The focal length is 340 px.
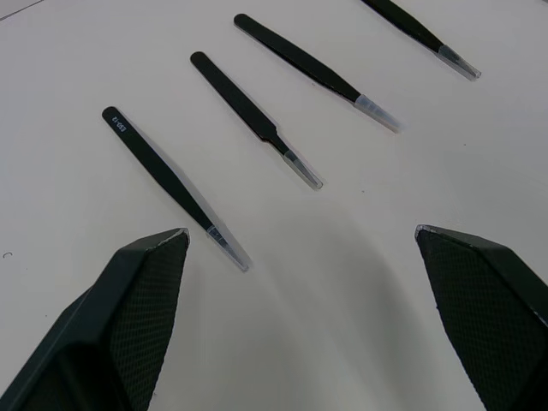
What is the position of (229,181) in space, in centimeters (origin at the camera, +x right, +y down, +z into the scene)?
(-2.0, -1.0, 15.4)

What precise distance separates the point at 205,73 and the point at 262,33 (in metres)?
0.040

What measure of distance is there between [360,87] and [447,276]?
0.111 metres

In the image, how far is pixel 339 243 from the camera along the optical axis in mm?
136

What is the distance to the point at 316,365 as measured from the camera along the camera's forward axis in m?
0.119

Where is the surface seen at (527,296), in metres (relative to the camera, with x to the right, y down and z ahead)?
(0.046, 0.017, 0.060)

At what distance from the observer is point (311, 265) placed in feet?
0.440

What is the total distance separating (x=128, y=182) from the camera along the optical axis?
0.159m

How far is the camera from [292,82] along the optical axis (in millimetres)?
173

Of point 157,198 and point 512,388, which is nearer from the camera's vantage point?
point 512,388

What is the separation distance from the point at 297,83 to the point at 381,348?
127mm

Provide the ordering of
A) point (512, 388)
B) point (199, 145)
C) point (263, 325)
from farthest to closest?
point (199, 145) → point (263, 325) → point (512, 388)

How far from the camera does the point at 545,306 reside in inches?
2.30

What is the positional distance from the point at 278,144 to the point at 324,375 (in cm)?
9.8

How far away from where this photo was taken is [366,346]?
4.68 inches

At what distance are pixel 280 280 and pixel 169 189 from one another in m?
0.066

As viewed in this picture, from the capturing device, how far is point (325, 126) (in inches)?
6.30

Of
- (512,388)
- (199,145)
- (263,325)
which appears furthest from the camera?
(199,145)

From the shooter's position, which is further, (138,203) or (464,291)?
(138,203)

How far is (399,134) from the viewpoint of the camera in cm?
15.4

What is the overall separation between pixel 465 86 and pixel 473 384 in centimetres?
13.9

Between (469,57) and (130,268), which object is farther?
(469,57)

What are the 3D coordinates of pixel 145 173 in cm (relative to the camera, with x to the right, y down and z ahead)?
(-6.0, -1.4, 16.0)
